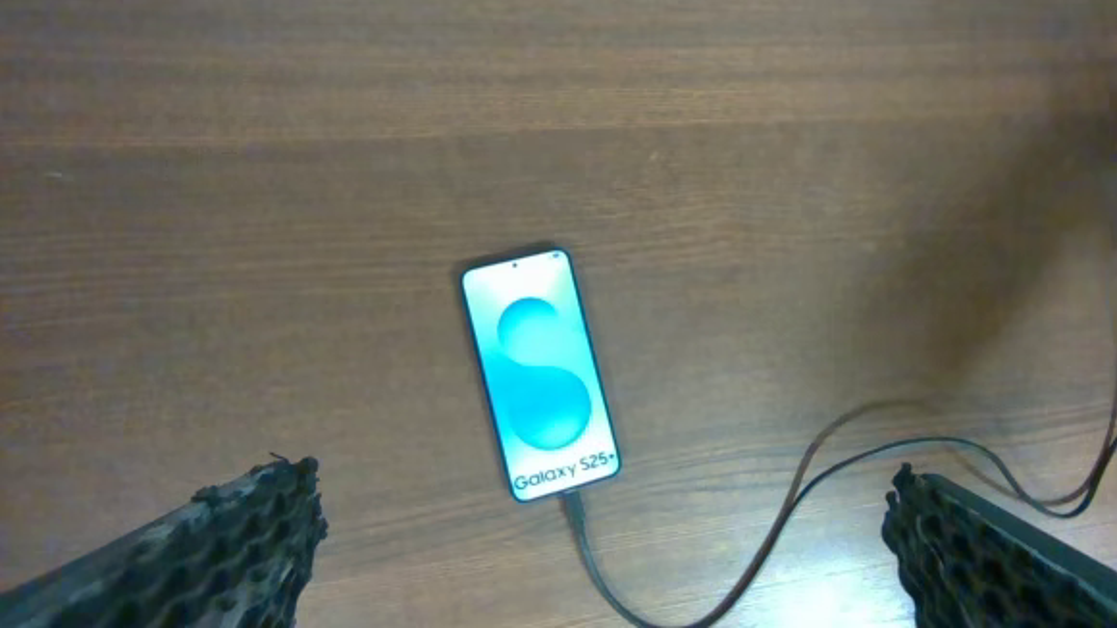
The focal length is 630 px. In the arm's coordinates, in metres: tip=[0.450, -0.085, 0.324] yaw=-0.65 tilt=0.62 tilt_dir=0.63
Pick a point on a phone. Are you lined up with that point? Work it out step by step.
Phone: at (520, 291)
Where the gripper would land if it went straight down: (514, 399)
Gap right in the picture ≈ 0.003 m
Gap up in the picture ≈ 0.071 m
Picture right, in the arm's axes = (cos(yaw), sin(yaw)) = (cos(-0.65), sin(-0.65)) = (0.796, -0.605)
Picture up, in the arm's axes = (-sin(yaw), cos(yaw)) = (0.605, 0.796)
Move = gap right × picture right + gap up × picture up = 0.003 × (0.796, -0.605) + 0.071 × (0.605, 0.796) = (0.045, 0.055) m
New position = tip + move = (0.450, -0.085) + (0.045, 0.055) = (0.495, -0.030) m
Distance to move = √(0.045² + 0.055²) = 0.071 m
Lined up (within 0.02 m)? 0.071 ≥ 0.02, so no
